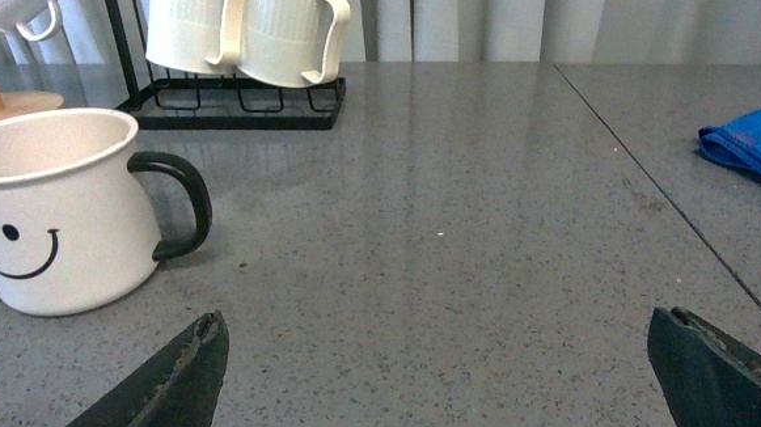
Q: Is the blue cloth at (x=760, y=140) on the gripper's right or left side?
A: right
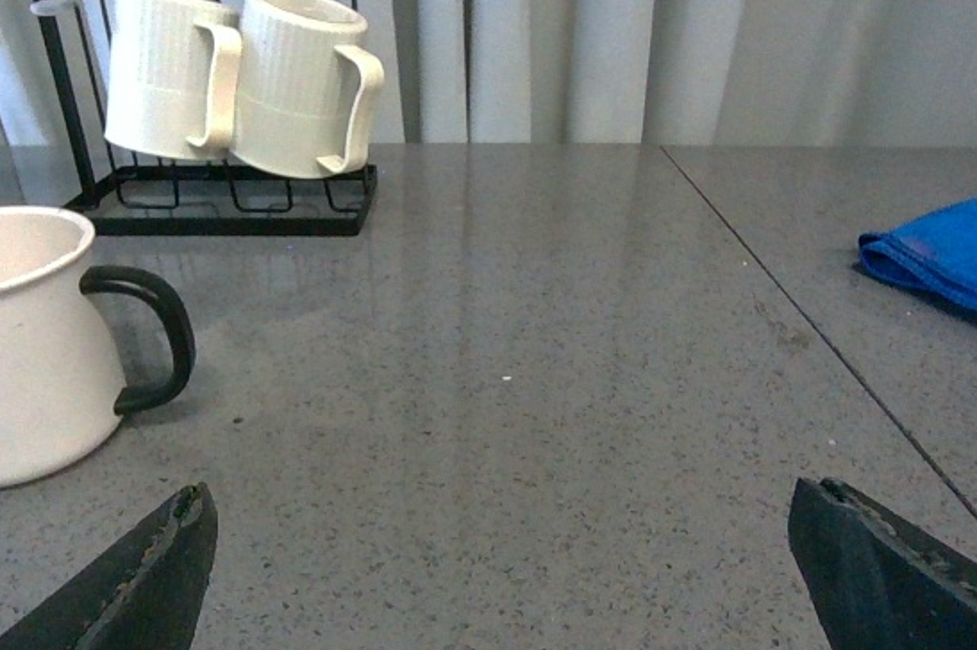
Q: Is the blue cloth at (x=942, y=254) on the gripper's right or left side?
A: right
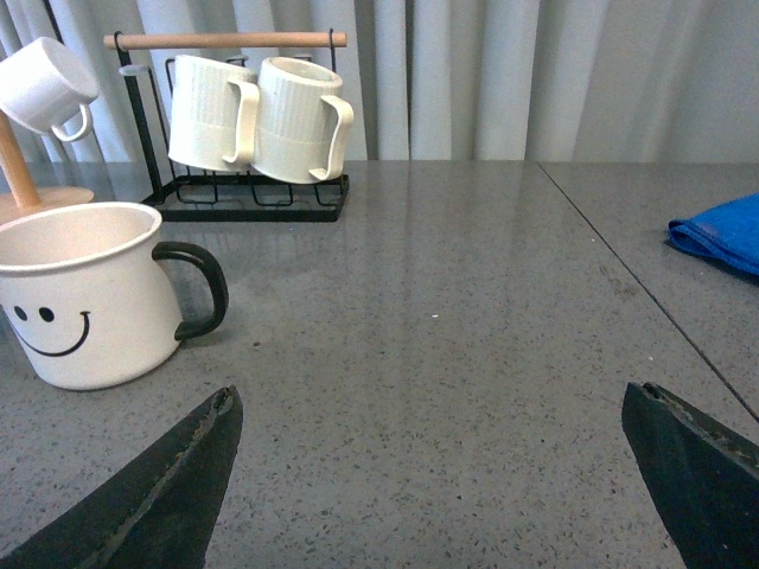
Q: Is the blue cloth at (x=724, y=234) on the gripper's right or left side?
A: right
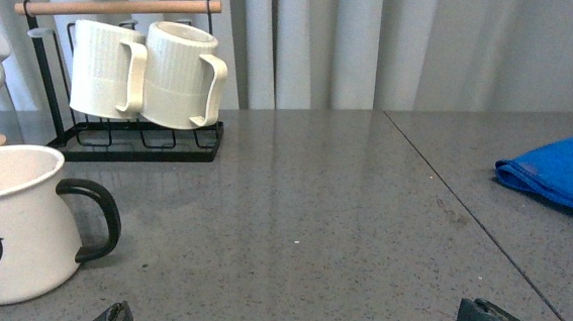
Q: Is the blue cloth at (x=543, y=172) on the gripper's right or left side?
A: right
